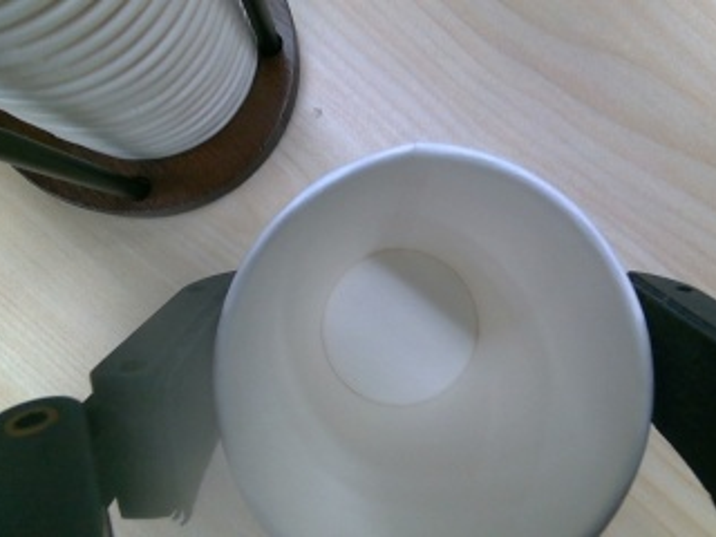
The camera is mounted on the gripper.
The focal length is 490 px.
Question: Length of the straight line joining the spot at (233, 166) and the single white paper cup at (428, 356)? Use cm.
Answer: Roughly 9.1 centimeters.

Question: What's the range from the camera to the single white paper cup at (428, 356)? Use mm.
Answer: 164 millimeters or so.

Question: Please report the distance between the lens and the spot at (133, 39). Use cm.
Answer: 10.2 centimeters, roughly.

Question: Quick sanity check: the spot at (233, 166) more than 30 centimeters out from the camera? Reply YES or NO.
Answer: NO

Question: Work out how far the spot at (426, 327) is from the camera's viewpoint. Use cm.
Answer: About 16.5 centimeters from the camera.

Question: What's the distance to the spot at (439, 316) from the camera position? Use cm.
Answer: It's about 16.4 centimeters away.

